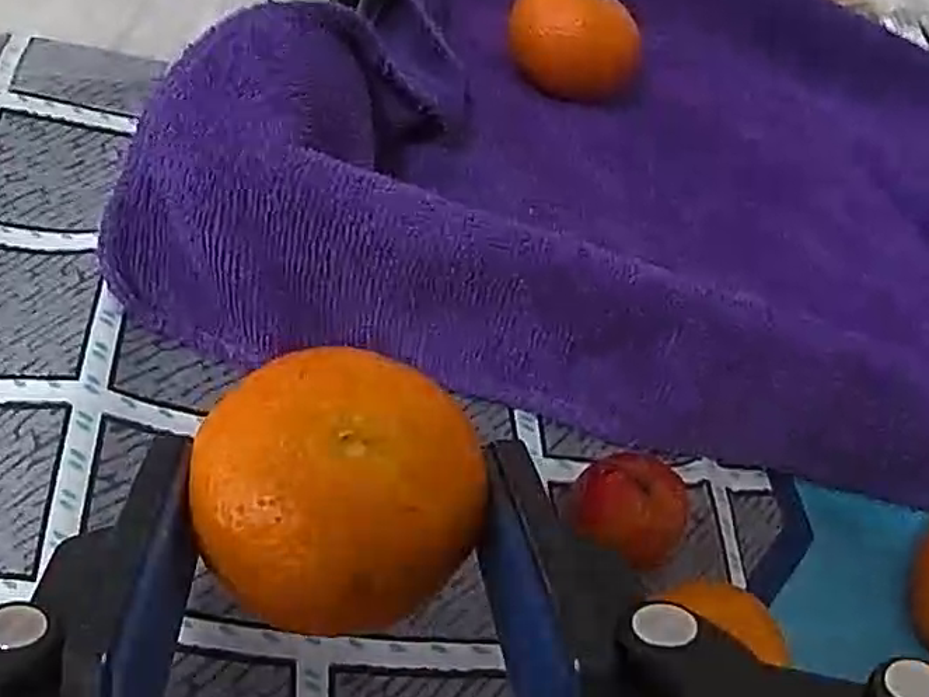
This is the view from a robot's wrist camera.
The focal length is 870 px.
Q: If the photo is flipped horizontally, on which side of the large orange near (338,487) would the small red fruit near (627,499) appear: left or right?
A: left
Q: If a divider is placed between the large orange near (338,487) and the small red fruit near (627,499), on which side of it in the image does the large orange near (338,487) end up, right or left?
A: left
